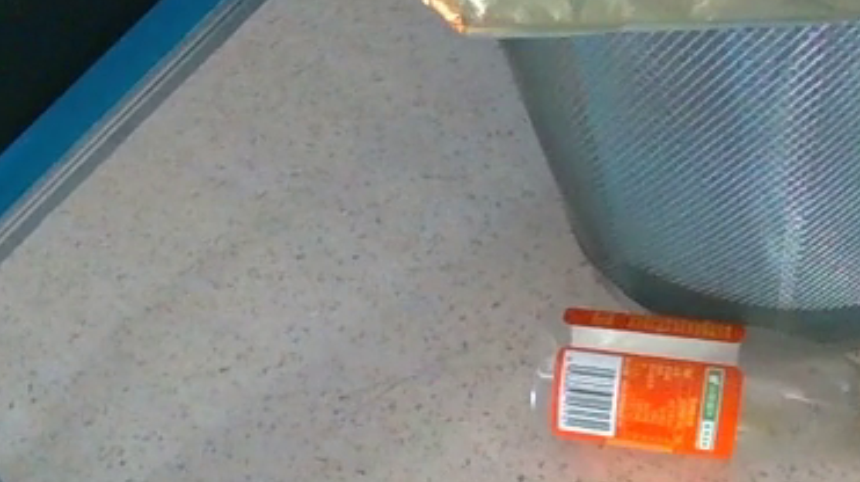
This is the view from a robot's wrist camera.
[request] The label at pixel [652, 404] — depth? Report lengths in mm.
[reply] Maybe 370 millimeters.
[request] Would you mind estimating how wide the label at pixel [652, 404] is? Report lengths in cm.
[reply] The label at pixel [652, 404]: about 4.0 centimeters.
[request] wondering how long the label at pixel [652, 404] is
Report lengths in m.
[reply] Estimated 0.073 meters.
